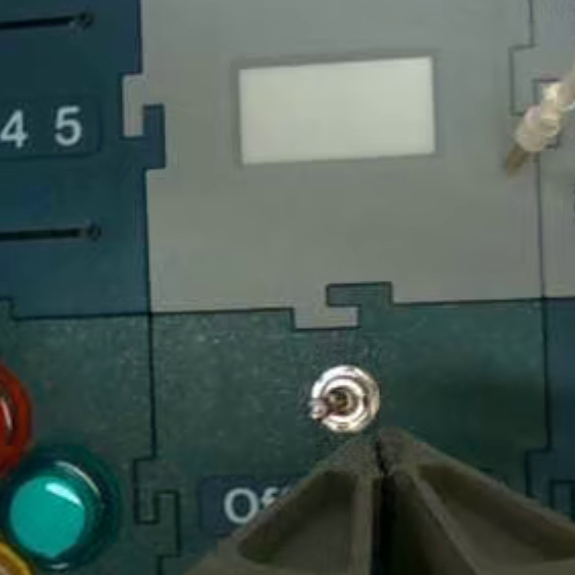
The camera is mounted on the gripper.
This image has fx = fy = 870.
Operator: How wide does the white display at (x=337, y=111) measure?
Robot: 2.6 cm
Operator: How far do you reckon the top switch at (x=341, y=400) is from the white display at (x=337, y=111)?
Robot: 7.6 cm
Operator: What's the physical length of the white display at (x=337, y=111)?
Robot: 5.1 cm
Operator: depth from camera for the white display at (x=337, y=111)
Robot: 22.7 cm
